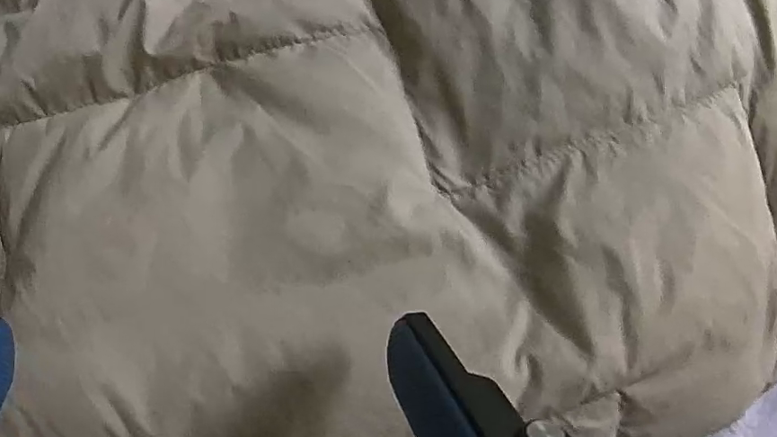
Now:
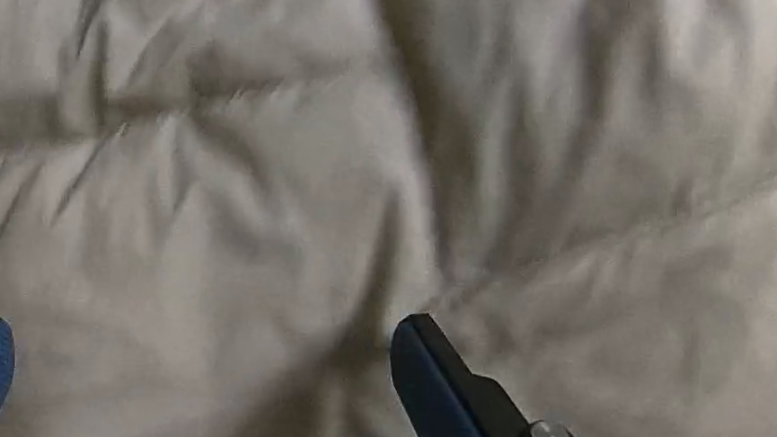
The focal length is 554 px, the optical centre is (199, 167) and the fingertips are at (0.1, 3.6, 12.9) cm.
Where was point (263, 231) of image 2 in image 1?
[279, 152]
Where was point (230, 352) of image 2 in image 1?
[255, 252]
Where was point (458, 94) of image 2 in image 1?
[433, 44]
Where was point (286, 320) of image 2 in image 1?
[303, 221]
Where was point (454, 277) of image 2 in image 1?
[446, 186]
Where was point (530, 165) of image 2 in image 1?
[497, 93]
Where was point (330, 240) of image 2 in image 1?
[337, 156]
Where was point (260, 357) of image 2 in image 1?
[282, 256]
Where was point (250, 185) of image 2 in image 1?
[267, 118]
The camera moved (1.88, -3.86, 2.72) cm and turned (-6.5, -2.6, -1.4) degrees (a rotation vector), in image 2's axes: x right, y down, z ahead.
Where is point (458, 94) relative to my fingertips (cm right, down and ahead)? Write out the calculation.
In image 1: (433, 44)
Lens distortion: noticeable, but triangulation still works here
Corrected for the turn = (433, 44) rotated by (6.5, 2.6, 1.4) degrees = (475, -21)
Disparity in y = -21 - 94 = -115 px
Pixels from centre = -21 - 167 = -188 px
Depth = (focal length * move down - pixels from centre * move ahead) / disparity = (554 * (-3.86) - (-188) * 2.72) / (-115) = (-2138.44 - (-511.36)) / (-115) = -1627.08 / (-115) = 14.1 cm
Right of the camera: about 7.2 cm
Down from the camera: about -2.0 cm
Offset = (right, down, depth) - fingertips = (7.2, -2.0, 14.1) - (0.1, 3.6, 12.9) = (7.1, -5.6, 1.2) cm
Between the fingers? no
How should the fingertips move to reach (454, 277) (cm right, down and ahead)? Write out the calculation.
In image 1: (446, 186)
Lens distortion: noticeable, but triangulation still works here
Corrected for the turn = (446, 186) rotated by (6.5, 2.6, 1.4) degrees = (478, 129)
Disparity in y = 129 - 277 = -148 px
Pixels from centre = 129 - 167 = -38 px
Depth = (focal length * move down - pixels from centre * move ahead) / disparity = (554 * (-3.86) - (-38) * 2.72) / (-148) = (-2138.44 - (-103.36)) / (-148) = -2035.08 / (-148) = 13.8 cm
Right of the camera: about 7.0 cm
Down from the camera: about 3.0 cm
Offset = (right, down, depth) - fingertips = (7.0, 3.0, 13.8) - (0.1, 3.6, 12.9) = (6.9, -0.6, 0.9) cm
Between the fingers? no
